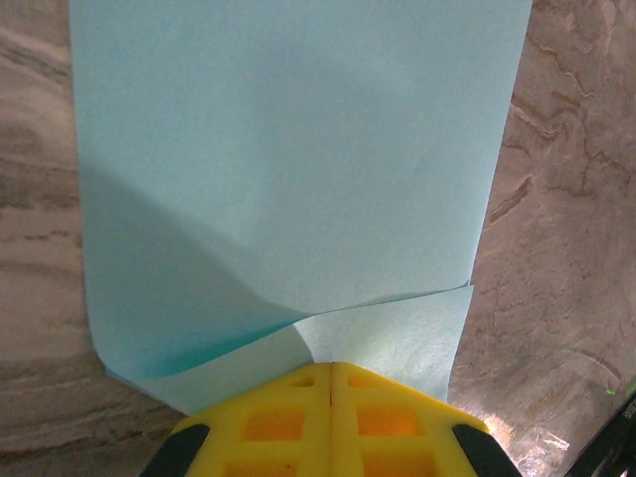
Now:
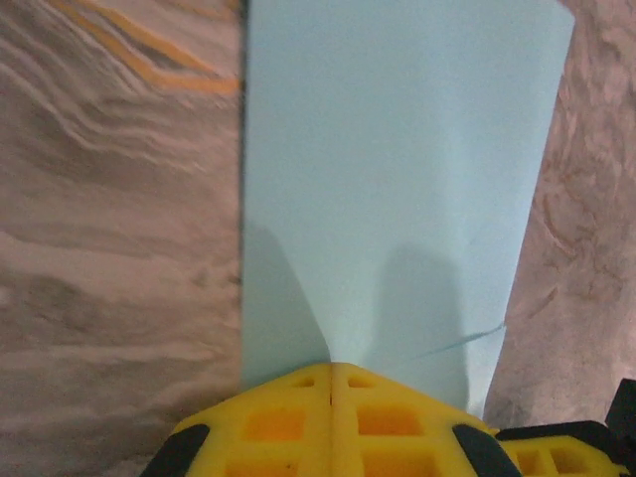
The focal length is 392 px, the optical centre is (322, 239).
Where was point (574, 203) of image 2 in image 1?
[542, 56]
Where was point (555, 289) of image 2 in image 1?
[527, 181]
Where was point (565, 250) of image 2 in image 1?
[537, 127]
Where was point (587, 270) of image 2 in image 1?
[576, 157]
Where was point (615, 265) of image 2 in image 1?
[617, 152]
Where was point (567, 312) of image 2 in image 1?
[552, 213]
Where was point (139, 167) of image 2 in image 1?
out of view
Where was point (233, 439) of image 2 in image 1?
on the gripper
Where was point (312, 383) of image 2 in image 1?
on the gripper
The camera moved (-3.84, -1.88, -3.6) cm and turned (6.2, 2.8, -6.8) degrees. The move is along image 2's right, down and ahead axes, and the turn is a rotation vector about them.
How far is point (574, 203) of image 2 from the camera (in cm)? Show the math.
Match in image 1: (542, 56)
Lens distortion: small
Without the rotation = (542, 56) rotated by (-6.2, -2.8, 6.8) degrees = (526, 133)
Parallax in y = 133 − 203 = -70 px
Pixels from centre = 133 − 239 = -106 px
Depth = (focal length × move down − pixels from centre × move ahead) / parallax = (392 × (-1.88) − (-106) × (-3.6)) / (-70) = (-736.96 − 381.6) / (-70) = -1118.56 / (-70) = 16.0 cm
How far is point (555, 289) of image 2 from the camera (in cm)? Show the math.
Match in image 1: (527, 181)
Lens distortion: small
Without the rotation = (527, 181) rotated by (-6.2, -2.8, 6.8) degrees = (505, 247)
Parallax in x = 505 − 555 = -50 px
Pixels from centre = 505 − 322 = 183 px
Depth = (focal length × move right − pixels from centre × move ahead) / parallax = (392 × (-3.84) − 183 × (-3.6)) / (-50) = (-1505.28 − (-658.8)) / (-50) = -846.48 / (-50) = 16.9 cm
